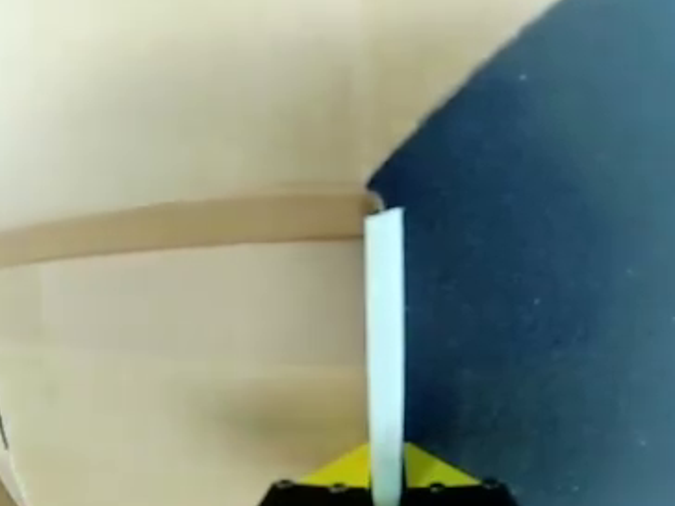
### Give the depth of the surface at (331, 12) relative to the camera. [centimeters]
About 11.0 cm.

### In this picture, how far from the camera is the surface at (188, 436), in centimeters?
About 10.9 cm.

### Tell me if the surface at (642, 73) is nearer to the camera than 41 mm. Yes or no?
No.

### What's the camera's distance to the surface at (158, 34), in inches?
About 4.7 in.

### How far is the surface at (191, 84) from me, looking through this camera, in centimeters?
About 11.3 cm.

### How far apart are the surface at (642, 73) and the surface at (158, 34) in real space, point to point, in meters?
About 0.176 m.

